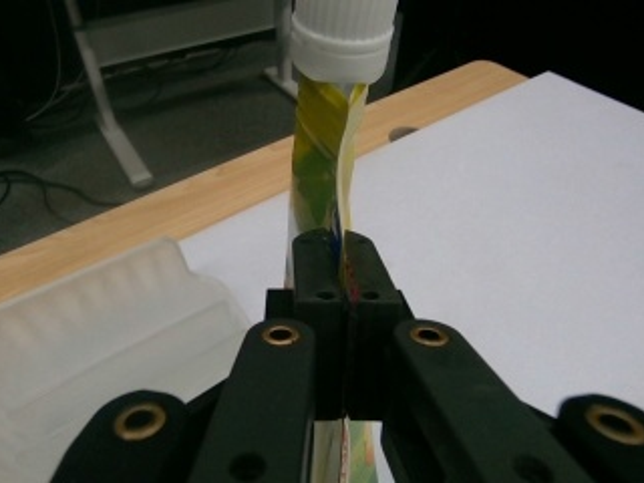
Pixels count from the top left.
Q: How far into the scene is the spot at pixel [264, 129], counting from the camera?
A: 64.1 inches
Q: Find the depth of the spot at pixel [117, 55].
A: 55.0 inches
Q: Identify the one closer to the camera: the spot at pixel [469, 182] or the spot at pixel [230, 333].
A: the spot at pixel [230, 333]
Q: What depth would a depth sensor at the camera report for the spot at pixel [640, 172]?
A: 18.6 inches
